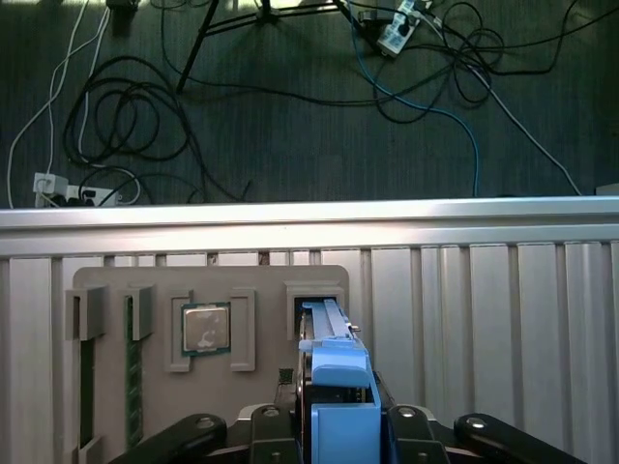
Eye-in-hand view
- Find the depth of the grey holder @ (117, 276).
[A] 23.6 in
[B] 48.9 in
[C] 5.5 in
[D] 11.4 in
- [D] 11.4 in
- The spot at pixel (19, 167) and the spot at pixel (235, 283): which of them is farther from the lens?
[A] the spot at pixel (235, 283)
[B] the spot at pixel (19, 167)
- [B] the spot at pixel (19, 167)
- Who's closer to the camera, the spot at pixel (67, 129) or the table @ (484, 309)?
[A] the spot at pixel (67, 129)
[B] the table @ (484, 309)
- [B] the table @ (484, 309)
- What distance separates the spot at pixel (136, 375) from the camera?
[A] 5.0 in
[B] 10.8 in
- [B] 10.8 in
- Checking: how far is the spot at pixel (479, 217) from my camera right now?
[A] 12.2 in
[B] 19.8 in
[C] 32.2 in
- [A] 12.2 in
- How far away does the spot at pixel (436, 360) sit from the point where this was shot?
[A] 25.6 in
[B] 12.0 in
- [B] 12.0 in
